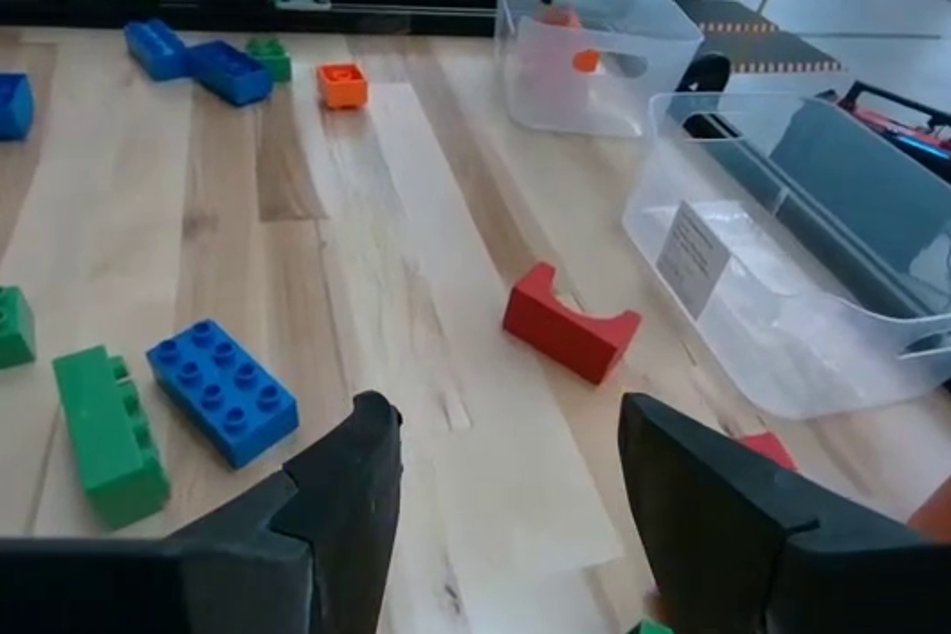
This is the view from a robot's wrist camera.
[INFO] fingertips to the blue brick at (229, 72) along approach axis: 37.6cm.
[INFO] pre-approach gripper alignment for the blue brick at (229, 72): 17.8cm left, 8.0cm up.
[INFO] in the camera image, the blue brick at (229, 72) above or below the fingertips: Above.
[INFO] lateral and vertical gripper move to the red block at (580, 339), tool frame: 5.2cm right, 5.1cm down.
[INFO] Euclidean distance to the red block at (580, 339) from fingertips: 18.3cm.
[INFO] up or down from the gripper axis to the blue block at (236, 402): Down.
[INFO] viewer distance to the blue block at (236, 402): 23.9cm.
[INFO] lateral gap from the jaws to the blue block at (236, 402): 9.9cm left.
